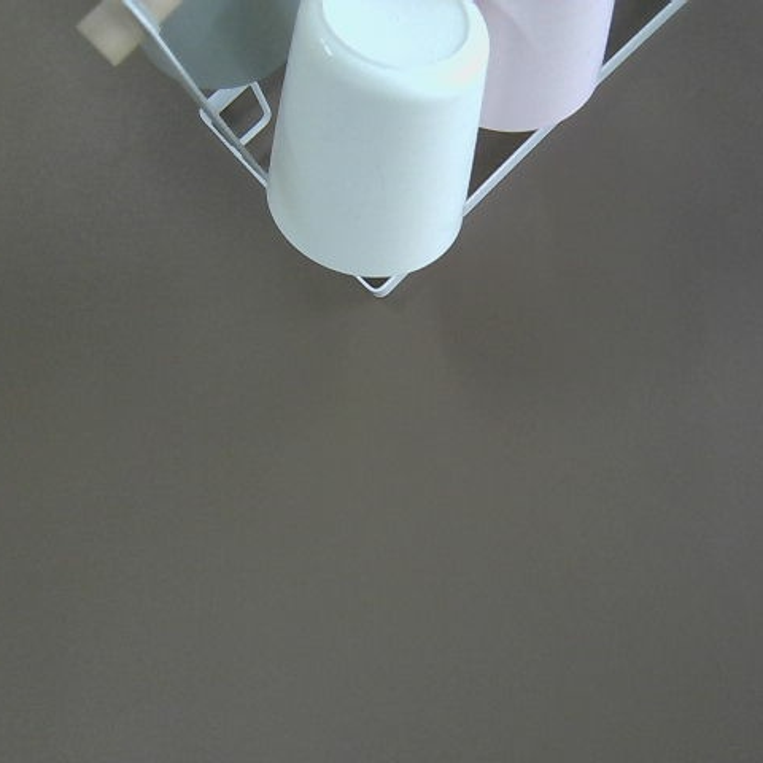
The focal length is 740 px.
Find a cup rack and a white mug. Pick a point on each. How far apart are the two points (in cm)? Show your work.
Cup rack: pixel (495, 174), depth ≈ 34.9 cm
White mug: pixel (382, 91), depth ≈ 19.3 cm
Difference across the image ≈ 4.8 cm
Depth difference = 34.9 - 19.3 = 15.6 cm
Total distance = sqrt(difference across the image^2 + depth difference^2) = sqrt(4.8^2 + 15.6^2) = 16.3 cm
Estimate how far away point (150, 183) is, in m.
0.369
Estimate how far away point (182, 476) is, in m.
0.358
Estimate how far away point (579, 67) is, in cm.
27.0
